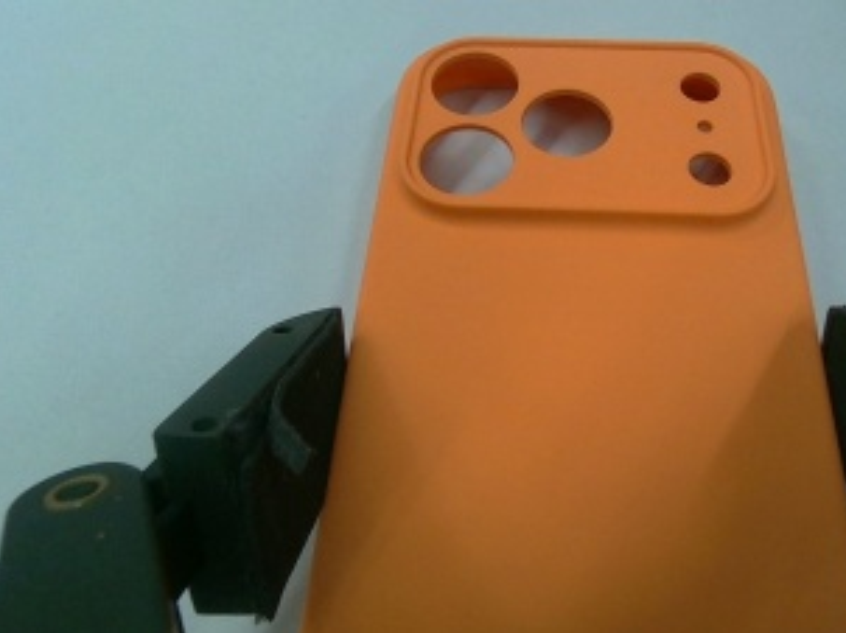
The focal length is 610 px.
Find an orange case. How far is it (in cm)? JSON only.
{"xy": [586, 516], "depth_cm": 7.8}
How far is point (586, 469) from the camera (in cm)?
8.0
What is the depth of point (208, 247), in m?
0.12
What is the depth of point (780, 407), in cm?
8.2
